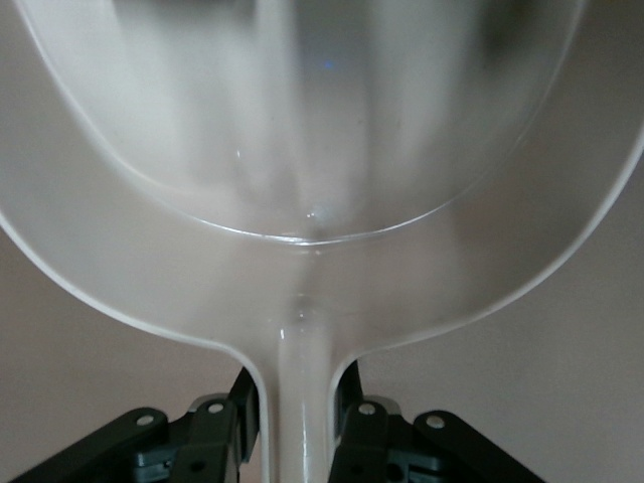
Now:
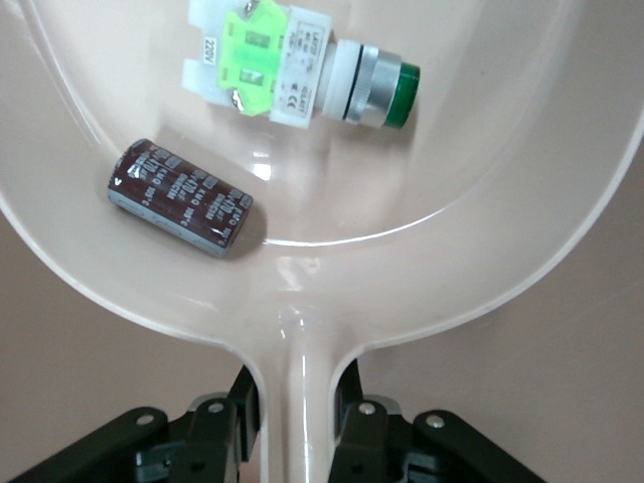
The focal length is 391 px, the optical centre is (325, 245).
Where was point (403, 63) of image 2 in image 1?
out of view
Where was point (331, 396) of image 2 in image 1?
moved
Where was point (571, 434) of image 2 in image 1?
[440, 384]
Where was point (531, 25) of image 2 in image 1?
out of view
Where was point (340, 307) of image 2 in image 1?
moved
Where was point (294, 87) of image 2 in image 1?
out of view
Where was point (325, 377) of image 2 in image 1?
moved
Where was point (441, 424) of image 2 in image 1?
on the gripper
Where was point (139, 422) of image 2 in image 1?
on the gripper
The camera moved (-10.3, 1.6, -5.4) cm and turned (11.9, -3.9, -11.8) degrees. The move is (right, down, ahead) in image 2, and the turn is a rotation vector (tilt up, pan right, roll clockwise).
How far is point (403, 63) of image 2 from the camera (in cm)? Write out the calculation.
Same point in image 1: out of view, so can't triangulate
Depth ≈ 14.3 cm
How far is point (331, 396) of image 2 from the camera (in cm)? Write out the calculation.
Same point in image 1: it moved, so can't triangulate
Depth ≈ 12.7 cm
